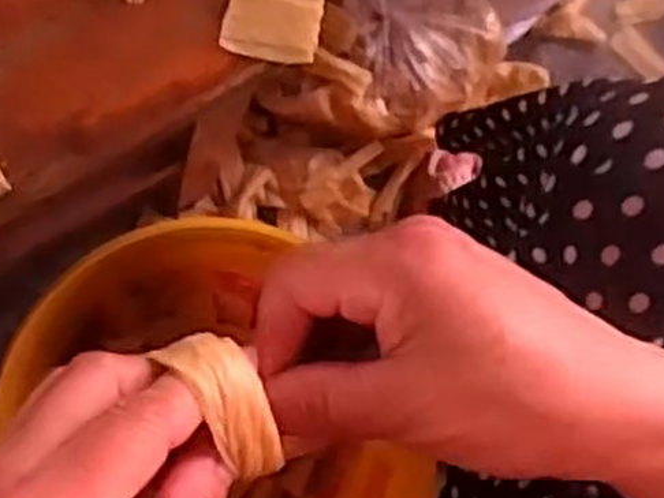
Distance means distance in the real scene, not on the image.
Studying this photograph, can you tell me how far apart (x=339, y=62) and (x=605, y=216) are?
1.294 feet

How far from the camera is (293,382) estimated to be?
11.52 inches

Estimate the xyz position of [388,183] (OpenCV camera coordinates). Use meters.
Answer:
(0.044, -0.052, 0.822)

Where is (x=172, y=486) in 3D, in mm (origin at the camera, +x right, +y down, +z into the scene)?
(-45, 67, 277)

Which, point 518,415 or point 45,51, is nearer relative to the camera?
point 518,415

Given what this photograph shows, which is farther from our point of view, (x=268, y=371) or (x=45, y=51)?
(x=45, y=51)

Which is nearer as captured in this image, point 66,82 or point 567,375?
point 567,375

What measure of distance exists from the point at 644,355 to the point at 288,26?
0.605 ft

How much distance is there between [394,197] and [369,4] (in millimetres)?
153

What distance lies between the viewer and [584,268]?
39.5 cm

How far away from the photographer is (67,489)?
0.243 meters

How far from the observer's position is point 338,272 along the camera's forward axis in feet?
0.947

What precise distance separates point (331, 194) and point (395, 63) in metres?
0.112

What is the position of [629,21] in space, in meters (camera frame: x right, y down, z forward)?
(0.242, -0.188, 0.879)

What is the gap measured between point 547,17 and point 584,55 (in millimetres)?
51

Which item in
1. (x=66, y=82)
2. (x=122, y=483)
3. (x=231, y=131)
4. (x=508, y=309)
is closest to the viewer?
(x=122, y=483)

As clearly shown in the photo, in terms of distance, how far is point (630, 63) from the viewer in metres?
0.881

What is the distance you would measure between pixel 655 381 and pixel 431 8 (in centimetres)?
53.7

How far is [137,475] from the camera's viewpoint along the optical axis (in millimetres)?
257

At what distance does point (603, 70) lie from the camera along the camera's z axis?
2.896 feet

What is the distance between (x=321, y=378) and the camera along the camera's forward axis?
29.0 cm

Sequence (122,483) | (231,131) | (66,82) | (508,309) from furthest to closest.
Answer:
(231,131)
(66,82)
(508,309)
(122,483)

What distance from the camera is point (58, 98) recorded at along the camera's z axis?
380mm
